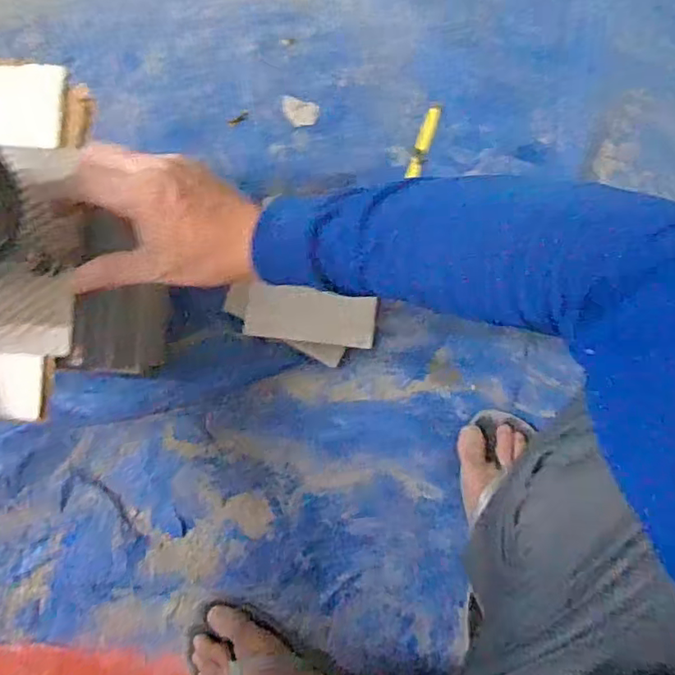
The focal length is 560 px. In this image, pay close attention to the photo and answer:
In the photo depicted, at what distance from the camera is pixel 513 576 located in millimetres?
642

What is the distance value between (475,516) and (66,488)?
0.472 meters

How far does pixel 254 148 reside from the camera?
0.679m

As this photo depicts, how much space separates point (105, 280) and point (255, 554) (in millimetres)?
396

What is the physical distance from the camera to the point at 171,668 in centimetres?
63.1

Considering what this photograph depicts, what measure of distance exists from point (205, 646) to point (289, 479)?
19.8 cm

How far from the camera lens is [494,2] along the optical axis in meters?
0.703

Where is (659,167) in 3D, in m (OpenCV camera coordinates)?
(0.403, -0.213, 0.698)

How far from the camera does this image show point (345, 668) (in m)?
0.630

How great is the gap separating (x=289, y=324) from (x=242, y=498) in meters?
0.212

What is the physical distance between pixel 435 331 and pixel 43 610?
1.809 feet

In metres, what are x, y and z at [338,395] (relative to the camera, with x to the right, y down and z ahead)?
(0.001, 0.069, 0.670)

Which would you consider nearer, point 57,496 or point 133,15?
point 57,496

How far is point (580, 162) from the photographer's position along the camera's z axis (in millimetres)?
691

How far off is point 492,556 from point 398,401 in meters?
0.208

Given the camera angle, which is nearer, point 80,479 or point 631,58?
point 80,479

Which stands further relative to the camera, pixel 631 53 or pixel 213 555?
pixel 631 53

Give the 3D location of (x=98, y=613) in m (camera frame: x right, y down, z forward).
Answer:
(-0.274, 0.316, 0.640)

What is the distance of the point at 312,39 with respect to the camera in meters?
0.693

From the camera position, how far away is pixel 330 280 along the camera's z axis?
2.121 feet

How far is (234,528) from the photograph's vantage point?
0.649m
